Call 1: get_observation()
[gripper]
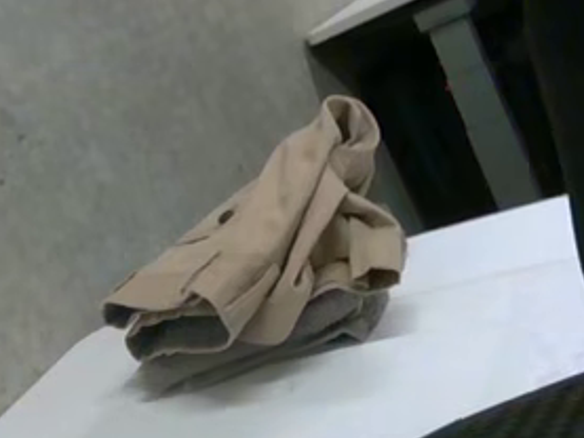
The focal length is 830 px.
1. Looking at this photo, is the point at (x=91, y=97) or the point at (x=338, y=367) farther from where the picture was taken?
The point at (x=91, y=97).
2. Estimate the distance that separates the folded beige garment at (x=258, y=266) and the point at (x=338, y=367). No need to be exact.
They're about 10 cm apart.
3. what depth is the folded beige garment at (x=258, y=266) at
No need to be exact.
58 cm.
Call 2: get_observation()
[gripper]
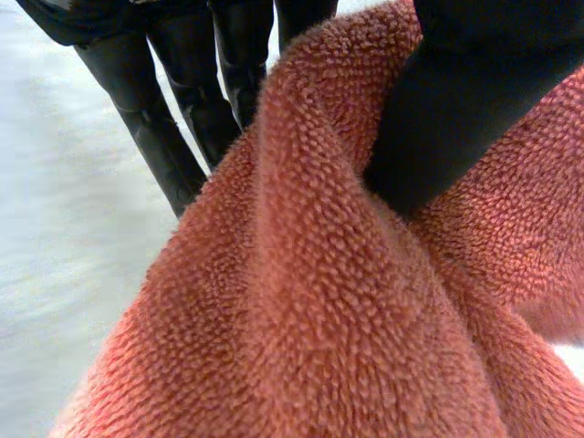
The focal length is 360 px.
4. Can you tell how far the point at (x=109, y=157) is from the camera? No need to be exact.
Maybe 57 cm.
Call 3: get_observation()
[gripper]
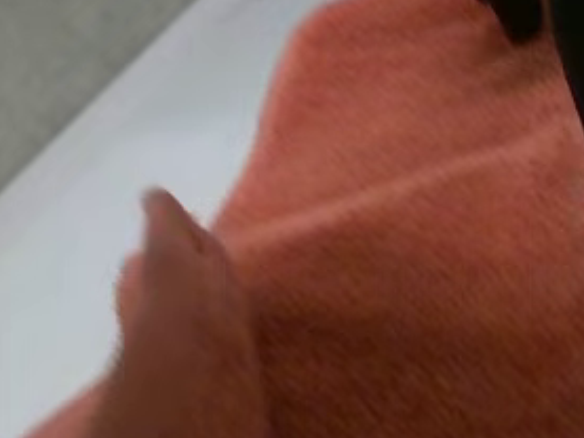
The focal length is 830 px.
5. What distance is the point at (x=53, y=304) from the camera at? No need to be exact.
It's about 40 cm away.
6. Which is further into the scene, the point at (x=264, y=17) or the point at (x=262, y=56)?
I think the point at (x=264, y=17).
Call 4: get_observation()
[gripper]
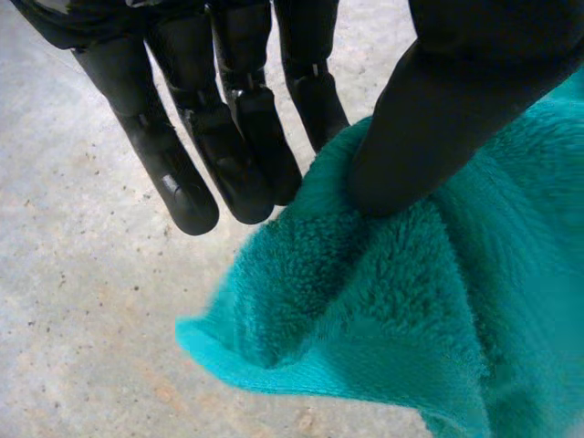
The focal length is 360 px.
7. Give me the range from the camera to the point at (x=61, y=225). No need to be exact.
Its depth is about 66 cm.
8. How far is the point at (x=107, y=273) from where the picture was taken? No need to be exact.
It's 60 cm away.
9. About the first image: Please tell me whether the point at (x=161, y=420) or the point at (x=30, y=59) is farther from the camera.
The more distant is the point at (x=30, y=59).
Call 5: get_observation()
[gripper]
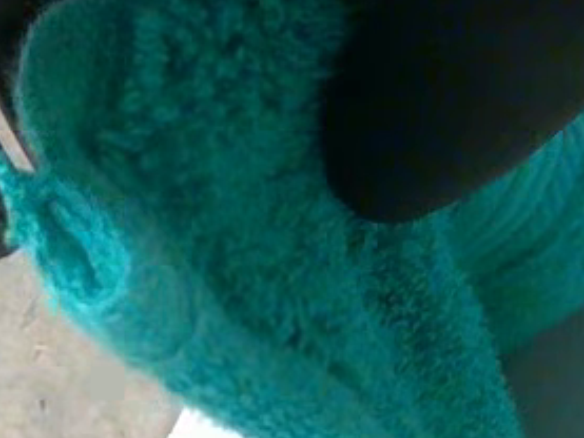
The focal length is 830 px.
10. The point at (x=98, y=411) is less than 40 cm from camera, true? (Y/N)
N
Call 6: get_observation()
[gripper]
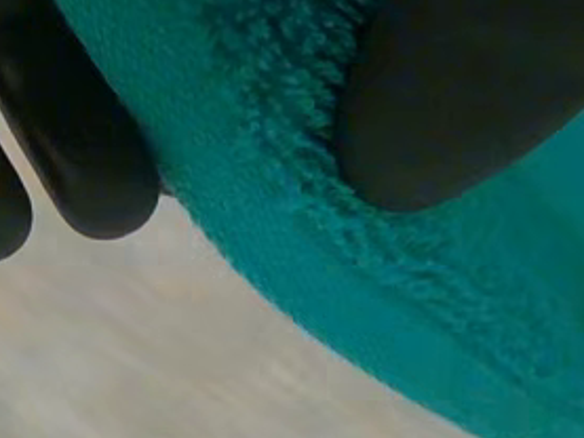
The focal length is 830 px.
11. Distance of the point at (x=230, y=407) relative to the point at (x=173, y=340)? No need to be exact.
Best guess: 6 cm.
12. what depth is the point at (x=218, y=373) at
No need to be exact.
About 56 cm.
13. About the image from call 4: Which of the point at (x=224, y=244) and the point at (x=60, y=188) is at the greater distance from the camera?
the point at (x=60, y=188)
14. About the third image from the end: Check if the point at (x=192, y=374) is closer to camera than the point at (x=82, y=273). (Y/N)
Y
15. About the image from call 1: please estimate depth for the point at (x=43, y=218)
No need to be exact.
Approximately 98 cm.
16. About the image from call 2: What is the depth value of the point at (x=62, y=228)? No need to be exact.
Depth: 51 cm.
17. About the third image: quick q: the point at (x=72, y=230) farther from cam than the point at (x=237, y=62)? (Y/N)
N
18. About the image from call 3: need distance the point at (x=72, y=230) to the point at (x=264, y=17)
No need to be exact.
Just about 23 cm.
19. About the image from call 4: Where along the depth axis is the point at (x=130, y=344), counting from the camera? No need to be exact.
The point at (x=130, y=344) sits about 55 cm away.
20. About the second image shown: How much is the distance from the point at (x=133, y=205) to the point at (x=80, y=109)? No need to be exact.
Around 18 cm.
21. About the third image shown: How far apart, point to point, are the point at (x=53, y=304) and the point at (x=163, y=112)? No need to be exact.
Looks like 21 cm.
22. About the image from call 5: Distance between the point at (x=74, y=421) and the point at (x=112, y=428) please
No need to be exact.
Best guess: 3 cm.
